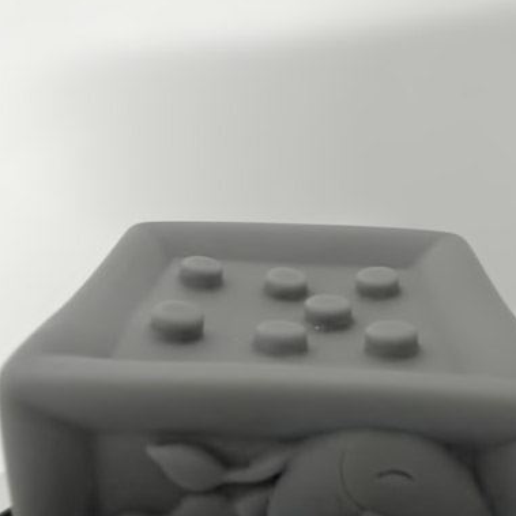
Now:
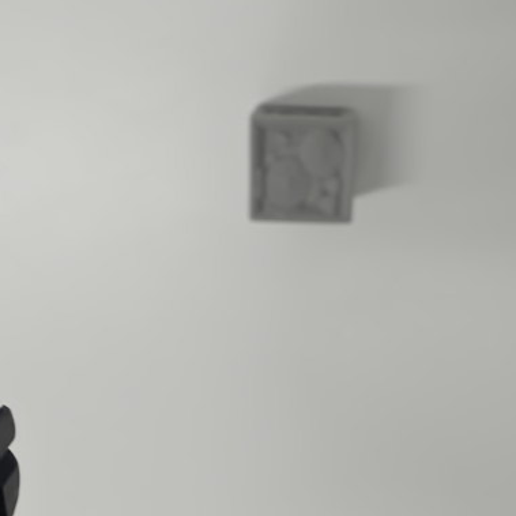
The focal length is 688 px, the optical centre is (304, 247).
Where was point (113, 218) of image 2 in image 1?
out of view
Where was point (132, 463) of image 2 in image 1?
out of view
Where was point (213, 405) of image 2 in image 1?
out of view
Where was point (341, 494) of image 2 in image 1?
out of view
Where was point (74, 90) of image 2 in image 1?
out of view
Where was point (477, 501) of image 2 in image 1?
out of view
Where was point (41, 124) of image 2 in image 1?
out of view
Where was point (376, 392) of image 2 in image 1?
out of view
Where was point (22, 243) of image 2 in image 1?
out of view
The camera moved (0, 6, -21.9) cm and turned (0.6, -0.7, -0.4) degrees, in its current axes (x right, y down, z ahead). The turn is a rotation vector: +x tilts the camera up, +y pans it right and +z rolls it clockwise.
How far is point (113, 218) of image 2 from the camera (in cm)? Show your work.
Match in image 1: out of view, so can't triangulate
Estimated depth ≈ 41.0 cm
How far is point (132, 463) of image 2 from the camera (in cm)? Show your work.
Match in image 1: out of view, so can't triangulate
Estimated depth ≈ 45.6 cm
